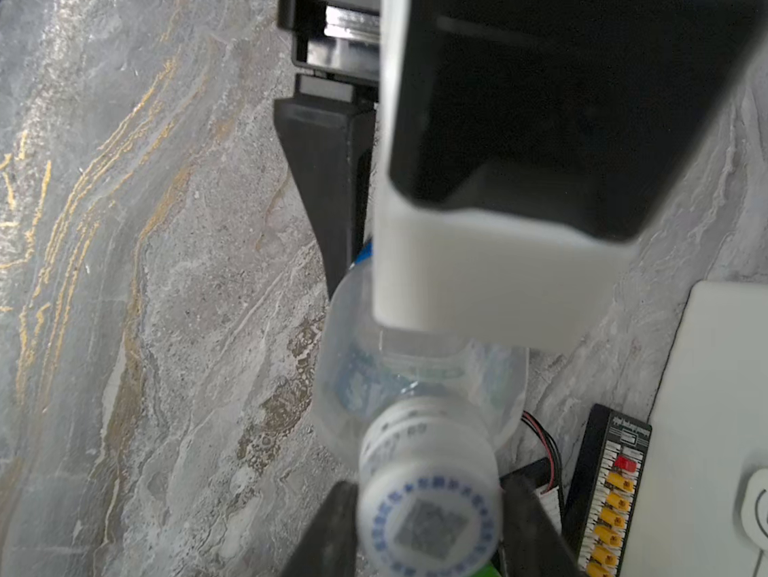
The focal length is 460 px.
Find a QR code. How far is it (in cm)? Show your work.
Location: (429, 529)
Edges: (405, 518), (455, 540)
Size in the image = √((455 − 405)² + (540 − 518)²) = 55 px
True size ≈ 1.0 cm
Depth = focal length × true size ÷ size in the image = 460 × 1.0 ÷ 55 = 8.4 cm
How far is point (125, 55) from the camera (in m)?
0.26
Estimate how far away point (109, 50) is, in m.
0.26
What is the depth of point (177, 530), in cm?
28.1
